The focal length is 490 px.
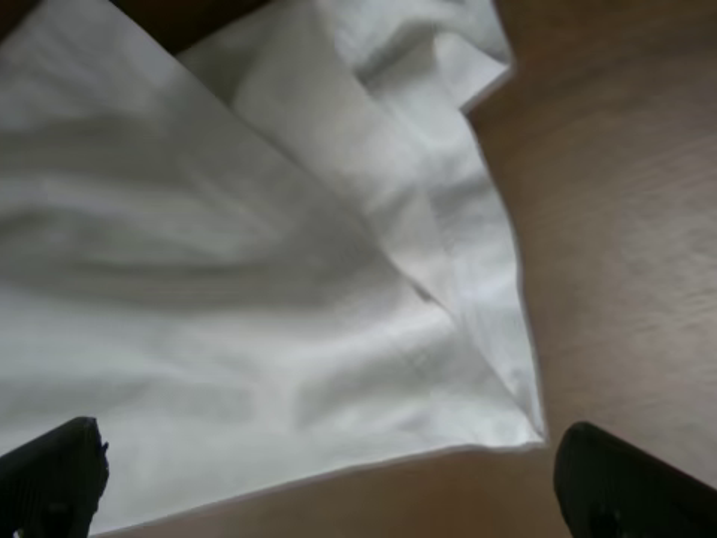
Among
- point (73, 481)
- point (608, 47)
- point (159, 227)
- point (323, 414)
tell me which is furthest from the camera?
point (323, 414)

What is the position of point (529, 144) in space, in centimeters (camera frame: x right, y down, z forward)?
(4.9, -3.6, 14.3)

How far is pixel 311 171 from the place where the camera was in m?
0.15

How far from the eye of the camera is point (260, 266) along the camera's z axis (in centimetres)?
16.0

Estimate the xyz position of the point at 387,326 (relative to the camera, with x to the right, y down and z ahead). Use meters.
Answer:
(0.010, 0.019, 0.164)

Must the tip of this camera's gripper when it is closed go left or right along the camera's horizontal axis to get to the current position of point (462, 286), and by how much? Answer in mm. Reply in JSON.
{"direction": "right", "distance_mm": 39}

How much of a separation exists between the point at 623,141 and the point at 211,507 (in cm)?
21.1

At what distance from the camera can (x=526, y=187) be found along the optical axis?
0.15 metres

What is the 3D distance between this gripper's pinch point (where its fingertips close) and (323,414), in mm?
90

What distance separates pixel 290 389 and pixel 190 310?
47 mm

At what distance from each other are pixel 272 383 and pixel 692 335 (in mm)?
143

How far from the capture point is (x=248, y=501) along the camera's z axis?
207 millimetres

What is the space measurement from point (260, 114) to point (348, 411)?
0.359 ft

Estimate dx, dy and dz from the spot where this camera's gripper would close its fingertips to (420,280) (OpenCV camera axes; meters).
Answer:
(0.026, -0.031, 0.064)

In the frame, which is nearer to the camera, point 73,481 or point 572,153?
point 73,481

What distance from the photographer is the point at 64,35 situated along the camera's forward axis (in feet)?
0.45

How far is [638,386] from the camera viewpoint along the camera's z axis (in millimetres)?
173

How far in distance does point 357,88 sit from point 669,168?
0.305 feet

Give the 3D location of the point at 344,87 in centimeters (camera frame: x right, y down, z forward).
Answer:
(-0.4, -5.2, 13.8)

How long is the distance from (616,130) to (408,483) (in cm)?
14.8

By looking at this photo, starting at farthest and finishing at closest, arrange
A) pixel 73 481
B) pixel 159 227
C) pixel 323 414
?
pixel 323 414, pixel 159 227, pixel 73 481

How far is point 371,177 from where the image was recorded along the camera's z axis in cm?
14.8

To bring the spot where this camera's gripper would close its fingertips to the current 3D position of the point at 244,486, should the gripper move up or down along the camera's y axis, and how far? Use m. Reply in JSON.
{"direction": "down", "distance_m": 0.057}

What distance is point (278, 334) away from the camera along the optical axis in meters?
0.17

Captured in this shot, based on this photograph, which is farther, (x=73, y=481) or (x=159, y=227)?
(x=159, y=227)

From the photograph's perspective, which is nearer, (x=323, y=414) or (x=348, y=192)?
(x=348, y=192)

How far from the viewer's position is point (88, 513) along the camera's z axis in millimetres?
86
